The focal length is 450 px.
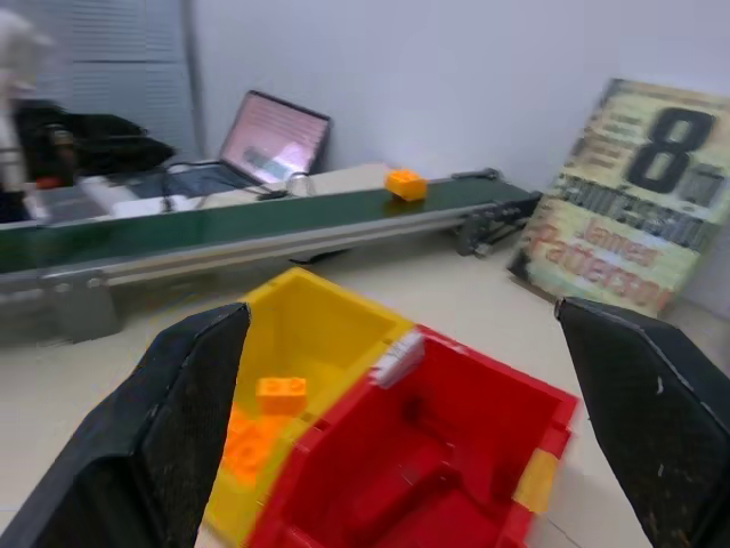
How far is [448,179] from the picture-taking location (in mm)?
667

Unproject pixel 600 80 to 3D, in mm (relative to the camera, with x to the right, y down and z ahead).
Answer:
(319, -255, 587)

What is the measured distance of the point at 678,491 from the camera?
0.211ft

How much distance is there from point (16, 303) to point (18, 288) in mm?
13

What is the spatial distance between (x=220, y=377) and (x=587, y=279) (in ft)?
1.670

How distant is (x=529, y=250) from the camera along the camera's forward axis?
55.3cm

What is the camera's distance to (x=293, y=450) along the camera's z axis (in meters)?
0.227

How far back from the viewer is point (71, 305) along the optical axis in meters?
0.370

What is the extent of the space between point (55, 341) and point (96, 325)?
3.8 cm

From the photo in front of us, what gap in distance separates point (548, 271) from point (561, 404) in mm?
290

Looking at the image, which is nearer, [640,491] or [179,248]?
[640,491]

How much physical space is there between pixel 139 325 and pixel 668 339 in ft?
1.411

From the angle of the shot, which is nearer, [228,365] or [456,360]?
[228,365]

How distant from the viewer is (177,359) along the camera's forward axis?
0.070 m

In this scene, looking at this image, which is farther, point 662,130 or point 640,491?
point 662,130

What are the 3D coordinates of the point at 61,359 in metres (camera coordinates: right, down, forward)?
(-0.250, 0.072, 0.374)

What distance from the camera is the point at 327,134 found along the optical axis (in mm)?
1097

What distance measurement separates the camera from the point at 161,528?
62 millimetres

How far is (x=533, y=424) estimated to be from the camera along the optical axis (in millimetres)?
293

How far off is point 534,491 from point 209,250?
0.326m

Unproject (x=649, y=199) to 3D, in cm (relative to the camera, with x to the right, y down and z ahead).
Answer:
(30.9, -7.9, 47.4)

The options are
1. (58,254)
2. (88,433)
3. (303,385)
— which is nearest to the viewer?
(88,433)

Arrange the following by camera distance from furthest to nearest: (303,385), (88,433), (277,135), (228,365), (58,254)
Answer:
(277,135) > (58,254) > (303,385) > (228,365) > (88,433)
